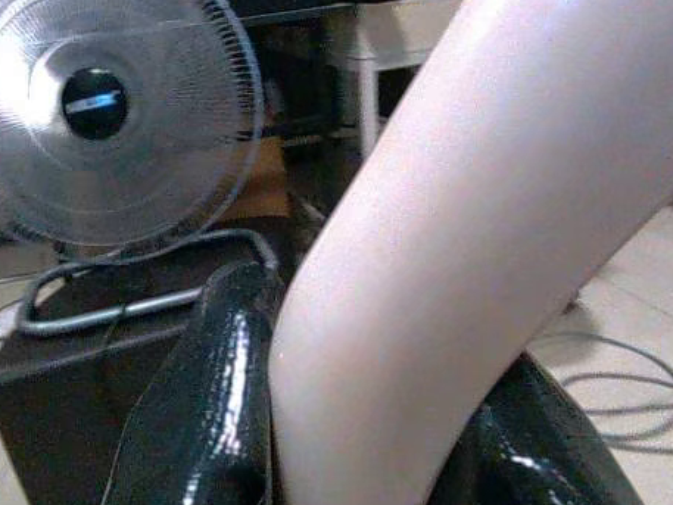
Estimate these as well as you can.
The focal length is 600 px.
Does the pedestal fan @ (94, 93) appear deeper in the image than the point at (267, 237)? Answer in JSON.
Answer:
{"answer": false}
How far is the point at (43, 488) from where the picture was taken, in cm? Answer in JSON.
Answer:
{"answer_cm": 79.5}
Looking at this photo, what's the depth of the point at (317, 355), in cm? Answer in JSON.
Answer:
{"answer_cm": 6.2}
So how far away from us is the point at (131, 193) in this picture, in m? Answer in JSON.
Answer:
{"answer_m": 0.780}
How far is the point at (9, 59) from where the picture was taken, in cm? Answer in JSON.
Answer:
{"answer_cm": 71.6}
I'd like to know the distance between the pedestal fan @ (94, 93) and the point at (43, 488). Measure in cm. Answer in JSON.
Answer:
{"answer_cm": 54.3}
